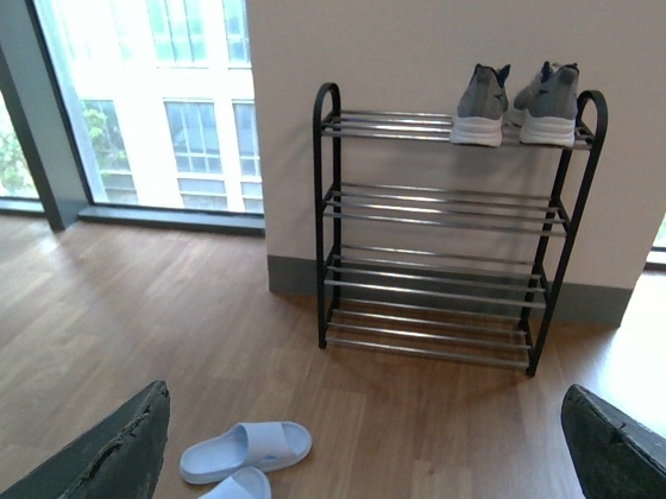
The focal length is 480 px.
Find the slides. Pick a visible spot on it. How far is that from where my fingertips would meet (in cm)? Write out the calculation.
Where the fingertips would meet: at (364, 397), depth ~ 10.0 cm
Slides: at (245, 452), depth ~ 82.1 cm
Ahead = object depth - fingertip depth = 82.1 - 10.0 = 72.1 cm
Right of the fingertips ~ -15.0 cm
Down from the fingertips ~ 25.8 cm
Total distance = sqrt(ahead**2 + right**2 + down**2) = sqrt(72.1**2 + (-15.0)**2 + 25.8**2) = 78.0 cm
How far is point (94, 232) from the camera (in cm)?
166.8
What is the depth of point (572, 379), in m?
1.009
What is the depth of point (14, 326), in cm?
119.7
